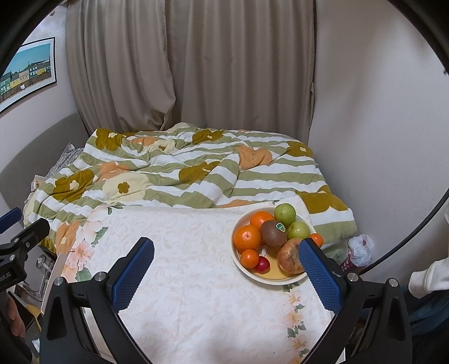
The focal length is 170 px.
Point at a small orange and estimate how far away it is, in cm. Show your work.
Location: (250, 257)
Edge pixels: (240, 256), (258, 261)
Apparent span = √((258 - 240)² + (261 - 256)²) = 19 px
Real span ≈ 3.4 cm
Depth = focal length × real span / apparent span = 170 × 3.4 / 19 = 30.4 cm
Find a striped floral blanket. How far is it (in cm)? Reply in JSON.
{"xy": [184, 165], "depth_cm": 90.4}
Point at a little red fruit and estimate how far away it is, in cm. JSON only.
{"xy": [262, 267], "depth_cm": 30.6}
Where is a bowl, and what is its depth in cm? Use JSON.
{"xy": [275, 277], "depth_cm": 30.6}
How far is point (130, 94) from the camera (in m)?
1.08
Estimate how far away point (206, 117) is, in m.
1.42
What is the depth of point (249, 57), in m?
1.00
